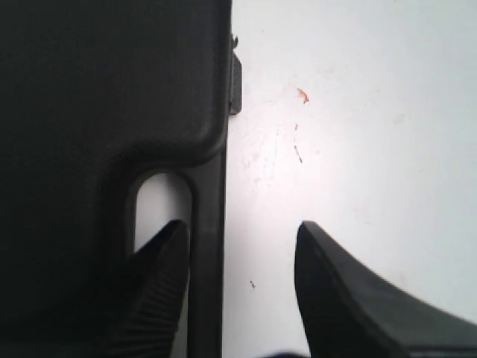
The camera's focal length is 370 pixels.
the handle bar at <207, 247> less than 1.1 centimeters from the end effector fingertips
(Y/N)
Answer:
N.
